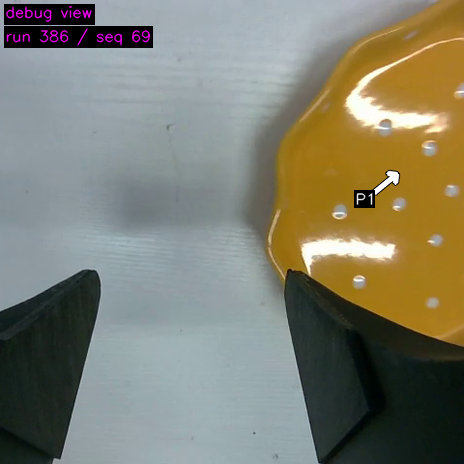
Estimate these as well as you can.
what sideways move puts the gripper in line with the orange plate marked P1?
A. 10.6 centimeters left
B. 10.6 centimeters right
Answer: B
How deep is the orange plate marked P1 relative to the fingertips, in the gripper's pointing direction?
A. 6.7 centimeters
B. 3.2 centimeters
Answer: A
